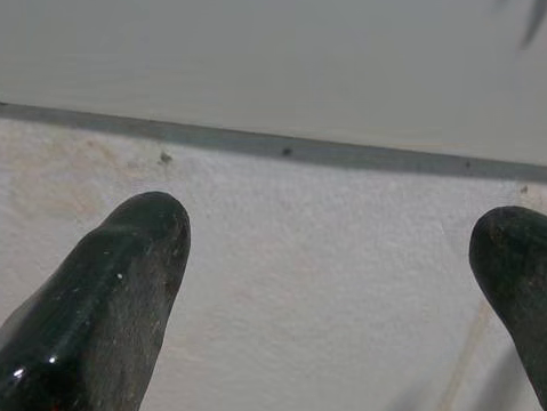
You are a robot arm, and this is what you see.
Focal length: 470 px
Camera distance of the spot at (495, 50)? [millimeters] 175 millimeters
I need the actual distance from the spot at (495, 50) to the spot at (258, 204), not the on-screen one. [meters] 0.118 meters
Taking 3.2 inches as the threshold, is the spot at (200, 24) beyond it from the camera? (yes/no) yes
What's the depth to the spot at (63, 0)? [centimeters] 16.5 centimeters
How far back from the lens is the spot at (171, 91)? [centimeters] 18.4 centimeters
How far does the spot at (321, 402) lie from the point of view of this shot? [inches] 11.3 inches
